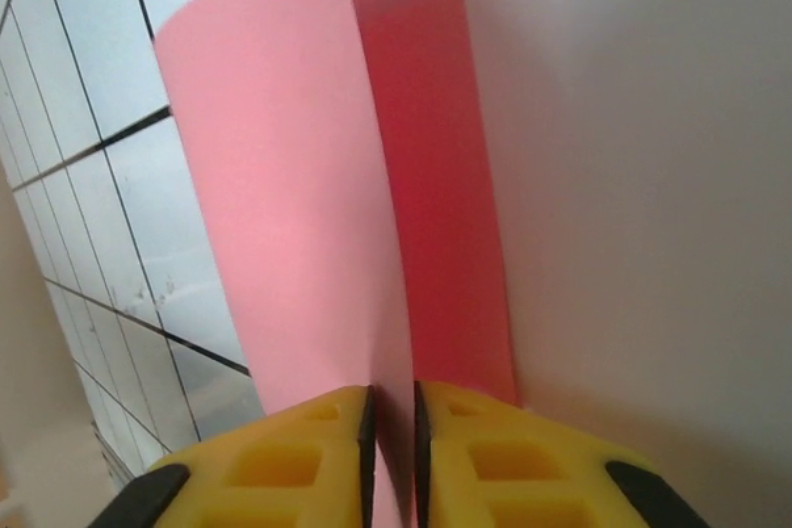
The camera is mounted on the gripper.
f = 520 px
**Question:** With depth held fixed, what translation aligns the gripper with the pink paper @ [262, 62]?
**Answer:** Left by 1.1 inches; up by 2.1 inches

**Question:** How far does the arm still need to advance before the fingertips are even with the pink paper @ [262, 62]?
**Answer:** 1.9 inches

